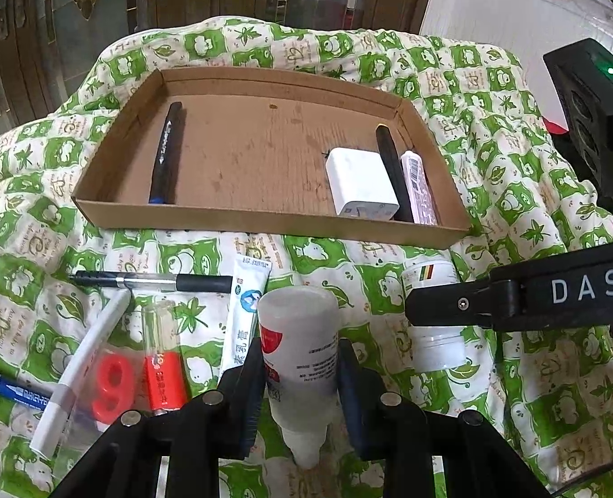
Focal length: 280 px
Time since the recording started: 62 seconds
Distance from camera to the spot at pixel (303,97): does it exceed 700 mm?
no
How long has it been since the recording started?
62 seconds
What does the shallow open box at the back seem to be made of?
Brown cardboard
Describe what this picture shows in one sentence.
A black gripper is around an upside-down bottle above a patterned cloth scattered with pens, tubes and other small items, with a shallow open box behind them.
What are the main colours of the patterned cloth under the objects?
Green and white
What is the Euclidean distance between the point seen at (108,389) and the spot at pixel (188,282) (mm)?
84
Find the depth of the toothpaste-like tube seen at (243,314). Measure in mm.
155
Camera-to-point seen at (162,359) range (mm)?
131
